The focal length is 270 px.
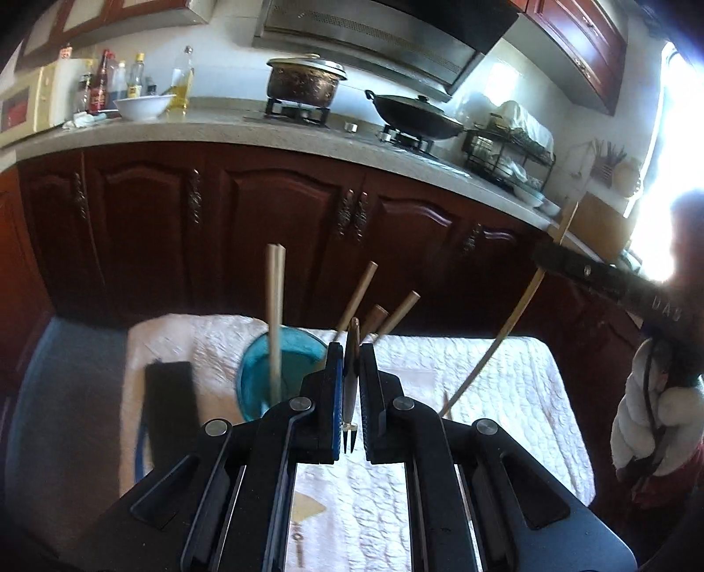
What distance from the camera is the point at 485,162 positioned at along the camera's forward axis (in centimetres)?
109.3

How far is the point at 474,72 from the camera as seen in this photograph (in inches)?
35.11

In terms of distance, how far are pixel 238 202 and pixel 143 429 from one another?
1.833 ft

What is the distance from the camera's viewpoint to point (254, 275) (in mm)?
781

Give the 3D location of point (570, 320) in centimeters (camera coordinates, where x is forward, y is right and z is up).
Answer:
(74.5, 82.2, -12.0)

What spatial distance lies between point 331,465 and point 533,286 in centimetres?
31.2

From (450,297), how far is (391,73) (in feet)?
3.216

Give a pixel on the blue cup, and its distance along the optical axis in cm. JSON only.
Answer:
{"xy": [259, 378], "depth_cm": 27.0}

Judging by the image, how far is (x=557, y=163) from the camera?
1.188m

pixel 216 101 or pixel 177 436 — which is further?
pixel 216 101

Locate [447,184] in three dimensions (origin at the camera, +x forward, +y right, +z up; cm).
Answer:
(68.6, 27.9, 29.1)

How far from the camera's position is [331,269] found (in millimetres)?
822

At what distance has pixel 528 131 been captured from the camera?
3.024ft

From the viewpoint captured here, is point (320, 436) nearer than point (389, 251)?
Yes

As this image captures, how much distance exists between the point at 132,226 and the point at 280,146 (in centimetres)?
48.4

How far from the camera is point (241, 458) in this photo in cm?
6.1

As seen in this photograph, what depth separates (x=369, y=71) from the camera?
2.862 ft

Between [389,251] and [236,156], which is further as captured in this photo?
[389,251]

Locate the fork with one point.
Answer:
(350, 387)
